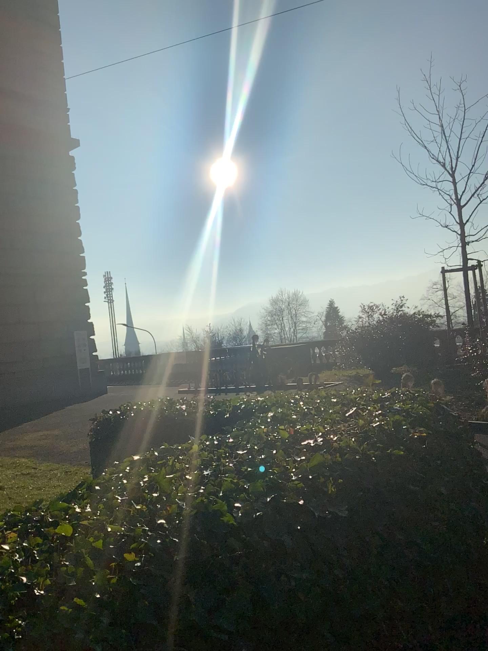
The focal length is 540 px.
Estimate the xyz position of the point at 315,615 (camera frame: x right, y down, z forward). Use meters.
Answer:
(0.19, 0.80, 1.45)

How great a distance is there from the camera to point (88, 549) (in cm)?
125

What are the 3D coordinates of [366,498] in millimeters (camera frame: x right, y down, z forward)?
(443, 648, 1945)

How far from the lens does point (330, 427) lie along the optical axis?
7.81 feet

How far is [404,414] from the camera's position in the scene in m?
2.78

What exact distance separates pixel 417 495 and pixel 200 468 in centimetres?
90

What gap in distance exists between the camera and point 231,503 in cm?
161

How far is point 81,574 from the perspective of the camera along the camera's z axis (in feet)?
3.83

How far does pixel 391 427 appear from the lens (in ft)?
8.27

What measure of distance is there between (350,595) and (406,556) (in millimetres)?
338

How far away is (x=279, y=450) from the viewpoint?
2.05 metres

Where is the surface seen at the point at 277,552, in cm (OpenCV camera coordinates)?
(9, 64, 149)

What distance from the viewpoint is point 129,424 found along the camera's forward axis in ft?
15.0

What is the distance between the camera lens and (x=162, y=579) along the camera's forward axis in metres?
1.22

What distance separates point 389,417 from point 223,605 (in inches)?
64.3
